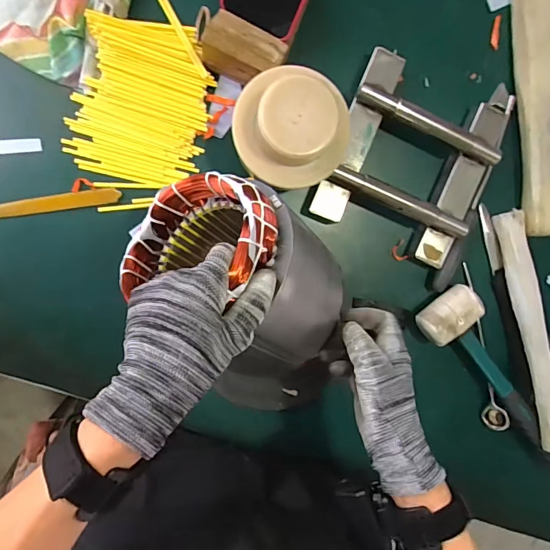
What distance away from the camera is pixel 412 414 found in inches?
13.39

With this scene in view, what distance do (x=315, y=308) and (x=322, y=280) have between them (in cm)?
2.5

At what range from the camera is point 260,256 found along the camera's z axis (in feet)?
0.997

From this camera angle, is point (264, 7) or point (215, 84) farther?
point (264, 7)

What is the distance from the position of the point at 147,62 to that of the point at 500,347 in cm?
54.0

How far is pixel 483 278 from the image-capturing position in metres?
0.535

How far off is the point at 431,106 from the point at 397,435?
1.259 feet

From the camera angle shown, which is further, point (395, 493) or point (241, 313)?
point (395, 493)

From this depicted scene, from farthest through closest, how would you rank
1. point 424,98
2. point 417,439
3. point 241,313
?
point 424,98, point 417,439, point 241,313

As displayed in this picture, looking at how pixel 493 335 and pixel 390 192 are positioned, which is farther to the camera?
pixel 493 335

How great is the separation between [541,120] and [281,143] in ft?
1.096

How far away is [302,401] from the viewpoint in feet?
1.675

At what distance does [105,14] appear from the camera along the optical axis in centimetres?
43.5

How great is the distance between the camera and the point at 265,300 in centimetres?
28.8

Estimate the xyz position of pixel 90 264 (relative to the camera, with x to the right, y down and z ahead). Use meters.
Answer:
(-0.213, -0.012, 0.485)

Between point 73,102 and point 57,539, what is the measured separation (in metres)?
0.407

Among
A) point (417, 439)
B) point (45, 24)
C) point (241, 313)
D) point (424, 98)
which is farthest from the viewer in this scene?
point (424, 98)

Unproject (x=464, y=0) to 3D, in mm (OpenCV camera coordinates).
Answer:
(222, -322, 493)

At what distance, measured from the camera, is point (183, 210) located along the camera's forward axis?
1.245ft

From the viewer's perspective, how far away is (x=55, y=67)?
440mm

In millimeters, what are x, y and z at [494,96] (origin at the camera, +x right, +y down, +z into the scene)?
(262, -213, 502)

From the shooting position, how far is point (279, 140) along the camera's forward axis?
1.198ft

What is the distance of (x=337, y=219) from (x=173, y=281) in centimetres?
26.4
